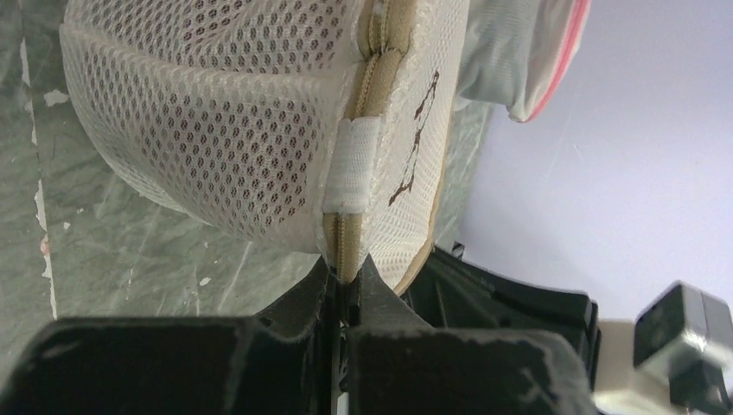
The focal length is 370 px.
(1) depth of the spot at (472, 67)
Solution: 32.1 cm
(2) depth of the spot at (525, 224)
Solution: 67.4 cm
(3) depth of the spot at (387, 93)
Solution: 9.5 cm
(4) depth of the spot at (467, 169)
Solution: 61.6 cm
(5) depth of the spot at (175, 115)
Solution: 11.7 cm
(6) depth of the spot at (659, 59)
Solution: 52.4 cm
